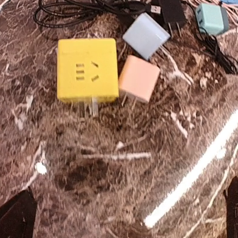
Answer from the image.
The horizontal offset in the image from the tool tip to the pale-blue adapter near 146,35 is 31 mm to the right.
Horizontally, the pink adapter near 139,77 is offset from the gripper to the right.
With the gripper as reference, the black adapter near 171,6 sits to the right.
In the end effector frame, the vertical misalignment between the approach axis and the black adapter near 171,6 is 89 mm up.
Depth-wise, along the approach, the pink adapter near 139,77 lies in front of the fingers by 161 mm.
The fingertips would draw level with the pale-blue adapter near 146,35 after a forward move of 181 mm.
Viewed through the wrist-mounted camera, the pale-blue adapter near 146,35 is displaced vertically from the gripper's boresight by 52 mm up.
